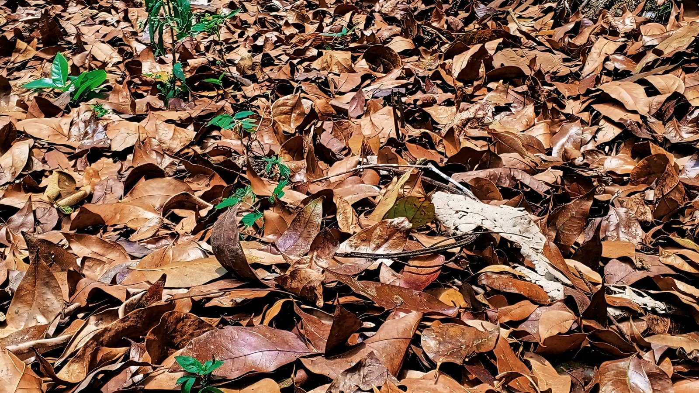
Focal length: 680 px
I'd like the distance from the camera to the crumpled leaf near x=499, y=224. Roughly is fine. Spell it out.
Six hundred seventy-nine millimetres
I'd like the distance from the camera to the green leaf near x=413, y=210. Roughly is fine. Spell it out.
Seven hundred one millimetres
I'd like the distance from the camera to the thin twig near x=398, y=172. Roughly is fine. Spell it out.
Seven hundred eighty-nine millimetres
